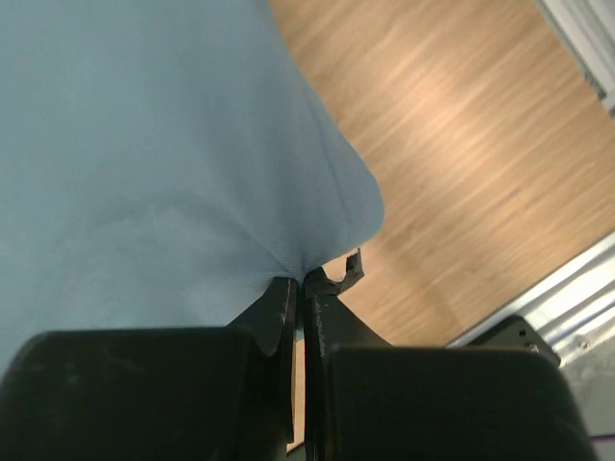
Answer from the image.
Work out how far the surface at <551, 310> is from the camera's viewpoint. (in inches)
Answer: I'd estimate 13.3 in.
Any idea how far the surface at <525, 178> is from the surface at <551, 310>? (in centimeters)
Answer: Best guess: 12.9 cm.
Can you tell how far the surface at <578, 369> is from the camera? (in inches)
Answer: Depth: 13.9 in.
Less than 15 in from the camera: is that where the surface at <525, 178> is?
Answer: yes
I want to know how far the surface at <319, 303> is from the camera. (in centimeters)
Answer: The camera is 10.2 cm from the surface at <319, 303>.
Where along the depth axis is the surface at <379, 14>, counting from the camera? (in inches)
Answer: Maybe 10.6 in.
